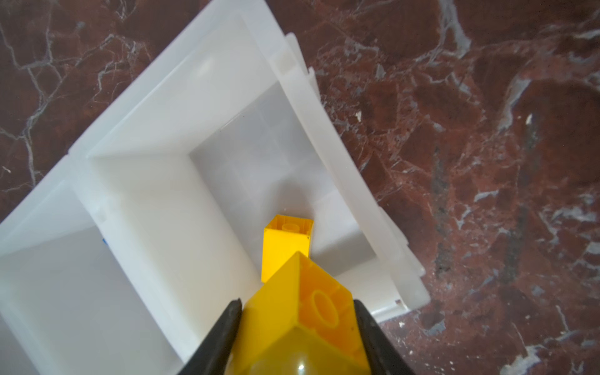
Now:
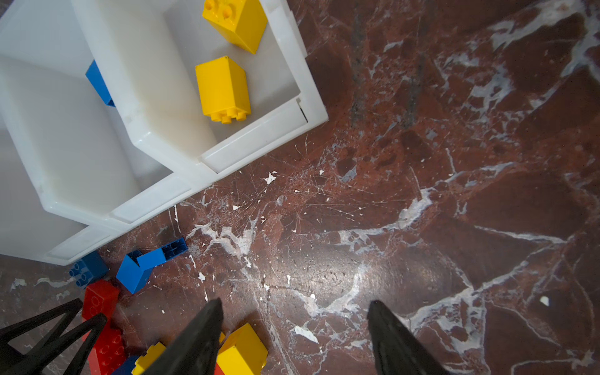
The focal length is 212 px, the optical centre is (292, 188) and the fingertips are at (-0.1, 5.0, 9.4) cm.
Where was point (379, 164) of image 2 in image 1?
[473, 318]
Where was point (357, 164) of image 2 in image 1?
[446, 318]
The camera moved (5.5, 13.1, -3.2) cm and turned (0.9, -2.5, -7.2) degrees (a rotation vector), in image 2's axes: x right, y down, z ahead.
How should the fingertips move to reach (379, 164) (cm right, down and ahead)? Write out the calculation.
In image 1: (473, 318)
Lens distortion: small
Without the rotation = (473, 318) rotated by (-0.9, 2.5, 7.2) degrees = (473, 351)
Disparity in y = 351 - 164 = 187 px
Pixels from centre = 351 - 188 = 163 px
Depth = (focal length * move down - pixels from centre * move ahead) / disparity = (212 * 13.1 - 163 * (-3.2)) / 187 = (2777.2 - (-521.6)) / 187 = 3298.8 / 187 = 17.6 cm
Right of the camera = (x - centre x) * depth / focal length = (379 - 292) * 17.6 / 212 = 7.2 cm
Down from the camera = (y - centre y) * depth / focal length = (164 - 188) * 17.6 / 212 = -2.0 cm
Offset = (right, down, depth) - fingertips = (7.2, -2.0, 17.6) - (-0.1, 5.0, 9.4) = (7.3, -7.0, 8.2) cm
Between the fingers? no
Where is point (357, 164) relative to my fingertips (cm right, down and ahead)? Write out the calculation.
In image 1: (446, 318)
Lens distortion: small
Without the rotation = (446, 318) rotated by (-0.9, 2.5, 7.2) degrees = (444, 347)
Disparity in y = 347 - 164 = 183 px
Pixels from centre = 347 - 188 = 159 px
Depth = (focal length * move down - pixels from centre * move ahead) / disparity = (212 * 13.1 - 159 * (-3.2)) / 183 = (2777.2 - (-508.8)) / 183 = 3286 / 183 = 18.0 cm
Right of the camera = (x - centre x) * depth / focal length = (357 - 292) * 18.0 / 212 = 5.5 cm
Down from the camera = (y - centre y) * depth / focal length = (164 - 188) * 18.0 / 212 = -2.0 cm
Offset = (right, down, depth) - fingertips = (5.5, -2.0, 18.0) - (-0.1, 5.0, 9.4) = (5.6, -7.0, 8.6) cm
Between the fingers? no
